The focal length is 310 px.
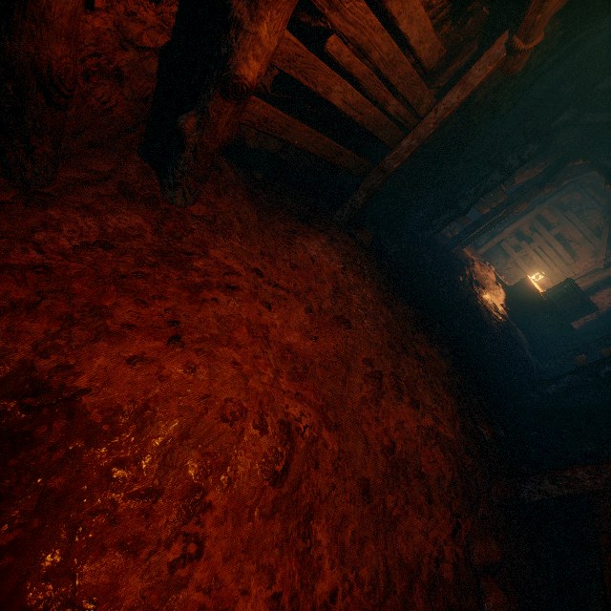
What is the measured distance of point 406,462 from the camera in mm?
2898

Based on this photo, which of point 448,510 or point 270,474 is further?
point 448,510

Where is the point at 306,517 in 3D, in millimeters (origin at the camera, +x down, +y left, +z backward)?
(1339, -9, -1926)

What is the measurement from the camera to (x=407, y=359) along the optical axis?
12.4 ft

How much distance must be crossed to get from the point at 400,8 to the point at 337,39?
60cm

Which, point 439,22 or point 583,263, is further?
point 583,263

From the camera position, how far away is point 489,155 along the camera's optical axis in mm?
6387

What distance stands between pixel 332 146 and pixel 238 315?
2.42 metres

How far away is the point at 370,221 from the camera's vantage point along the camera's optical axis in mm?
5727

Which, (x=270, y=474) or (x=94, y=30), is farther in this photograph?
(x=94, y=30)

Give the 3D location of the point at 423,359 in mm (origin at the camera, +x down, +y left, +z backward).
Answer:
(705, -1541, -3992)

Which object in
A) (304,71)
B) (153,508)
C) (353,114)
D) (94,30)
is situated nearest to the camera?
(153,508)

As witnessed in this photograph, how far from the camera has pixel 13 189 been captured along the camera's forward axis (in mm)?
2018

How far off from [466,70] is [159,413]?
214 inches

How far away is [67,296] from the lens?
5.77 ft

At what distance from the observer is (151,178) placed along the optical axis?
2.82 metres

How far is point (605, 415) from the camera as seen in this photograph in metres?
4.42

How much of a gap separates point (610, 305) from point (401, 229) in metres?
10.4

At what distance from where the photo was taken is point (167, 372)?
5.81 ft

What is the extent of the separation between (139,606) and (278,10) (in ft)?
10.2

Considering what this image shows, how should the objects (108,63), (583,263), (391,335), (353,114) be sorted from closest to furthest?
1. (108,63)
2. (353,114)
3. (391,335)
4. (583,263)

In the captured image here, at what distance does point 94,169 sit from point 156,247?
825 millimetres

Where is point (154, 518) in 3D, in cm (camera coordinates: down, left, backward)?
(95, 68, -136)
